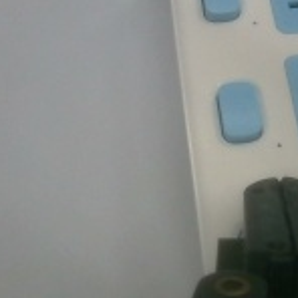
(1) Give the depth of the point at (163, 95) relative to the camera. I need it in cm. Number only.
Solution: 16.6
(2) Tell me which of the point at (41, 295) and the point at (158, 77) sits nearer to the lens.
Solution: point at (41, 295)
(3) For the point at (244, 33) and the point at (113, 85), which is farther from the camera?
Solution: point at (113, 85)
